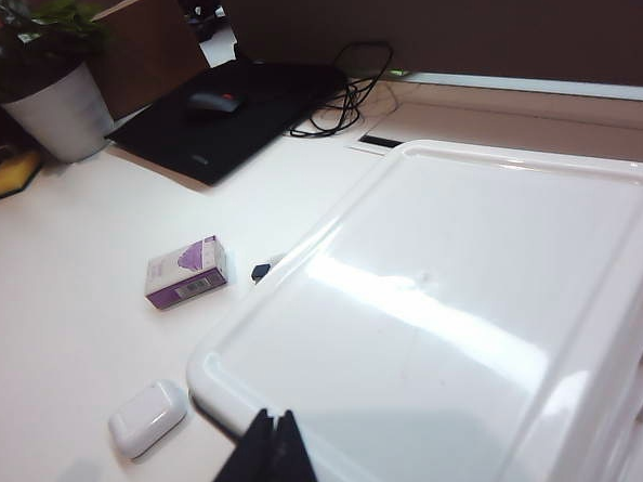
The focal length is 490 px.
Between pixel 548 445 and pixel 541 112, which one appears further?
pixel 541 112

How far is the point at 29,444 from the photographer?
408 mm

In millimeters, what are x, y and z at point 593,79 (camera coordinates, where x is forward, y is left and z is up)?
(484, -267, 158)

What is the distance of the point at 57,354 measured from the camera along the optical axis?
48.4 centimetres

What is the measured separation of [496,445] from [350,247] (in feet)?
0.338

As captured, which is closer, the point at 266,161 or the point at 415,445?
the point at 415,445

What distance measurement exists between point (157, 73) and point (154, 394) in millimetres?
735

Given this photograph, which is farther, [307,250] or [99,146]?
[99,146]

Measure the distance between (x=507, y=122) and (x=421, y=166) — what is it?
13.36 inches

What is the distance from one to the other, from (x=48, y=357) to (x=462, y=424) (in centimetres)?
46.4

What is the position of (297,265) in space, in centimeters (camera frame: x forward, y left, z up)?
(21.7, 1.1, -1.1)

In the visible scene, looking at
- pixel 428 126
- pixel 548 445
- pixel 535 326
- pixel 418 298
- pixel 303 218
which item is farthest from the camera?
pixel 428 126

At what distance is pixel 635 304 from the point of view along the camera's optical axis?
0.154 m

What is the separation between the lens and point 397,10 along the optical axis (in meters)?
0.588

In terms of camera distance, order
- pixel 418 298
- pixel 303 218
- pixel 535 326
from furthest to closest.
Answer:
pixel 303 218 → pixel 418 298 → pixel 535 326

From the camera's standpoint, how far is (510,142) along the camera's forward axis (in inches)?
19.86

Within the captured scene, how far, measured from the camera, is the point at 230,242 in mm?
532

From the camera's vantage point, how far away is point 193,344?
43.3cm

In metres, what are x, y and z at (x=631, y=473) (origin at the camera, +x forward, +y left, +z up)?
(0.255, -0.161, -0.121)

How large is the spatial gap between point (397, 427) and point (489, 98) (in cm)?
51.8

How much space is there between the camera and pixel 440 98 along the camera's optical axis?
62.0 centimetres

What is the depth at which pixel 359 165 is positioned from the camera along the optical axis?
0.562 m

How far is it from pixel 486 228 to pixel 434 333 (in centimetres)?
5.4
